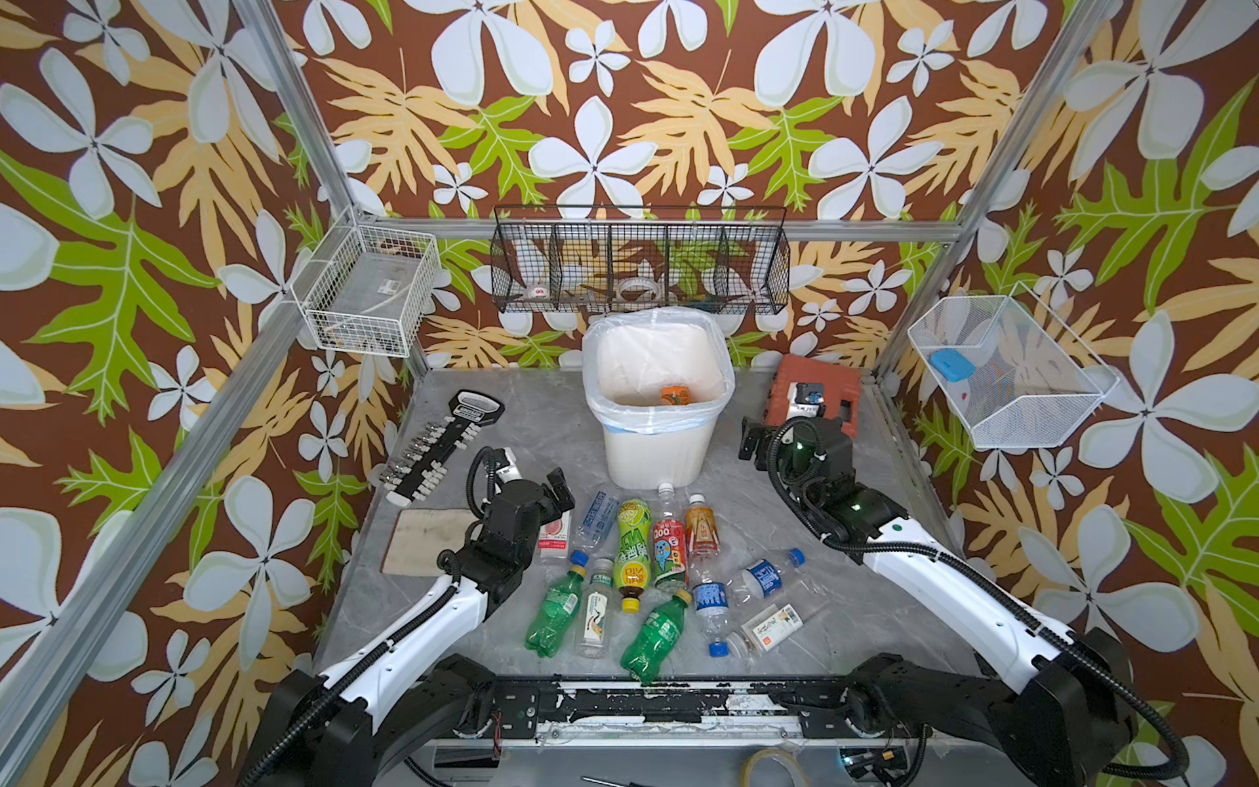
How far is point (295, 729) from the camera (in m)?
0.39
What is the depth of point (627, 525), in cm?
89.9
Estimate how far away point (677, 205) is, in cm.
91.3
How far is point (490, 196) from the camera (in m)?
0.91
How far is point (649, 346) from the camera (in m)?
0.95
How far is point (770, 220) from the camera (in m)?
0.95
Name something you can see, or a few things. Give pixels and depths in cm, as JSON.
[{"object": "orange juice bottle", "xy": [675, 395], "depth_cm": 99.9}, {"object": "brown tea bottle", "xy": [702, 534], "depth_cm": 88.7}, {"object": "white wire basket", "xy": [367, 290], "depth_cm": 86.7}, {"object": "clear tape roll", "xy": [634, 287], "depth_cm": 100.0}, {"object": "tall green yellow bottle", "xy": [632, 549], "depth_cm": 86.1}, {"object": "black screwdriver bit holder", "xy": [425, 459], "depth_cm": 104.3}]
